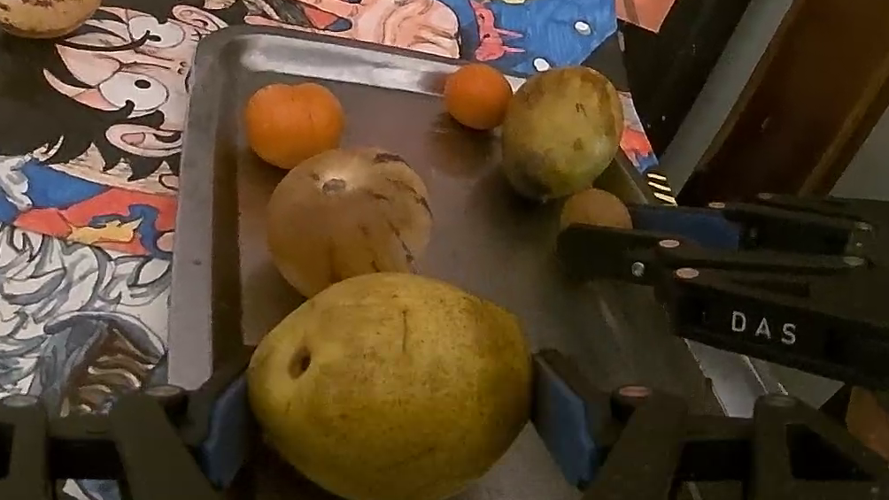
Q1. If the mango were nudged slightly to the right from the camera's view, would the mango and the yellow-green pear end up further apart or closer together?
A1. further apart

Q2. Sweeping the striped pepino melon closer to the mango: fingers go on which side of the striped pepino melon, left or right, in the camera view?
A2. left

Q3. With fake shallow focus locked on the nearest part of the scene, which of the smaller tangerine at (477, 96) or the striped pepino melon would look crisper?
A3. the striped pepino melon

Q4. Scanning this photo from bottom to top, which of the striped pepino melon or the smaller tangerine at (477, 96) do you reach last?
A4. the smaller tangerine

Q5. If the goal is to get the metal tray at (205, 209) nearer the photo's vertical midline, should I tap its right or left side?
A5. left

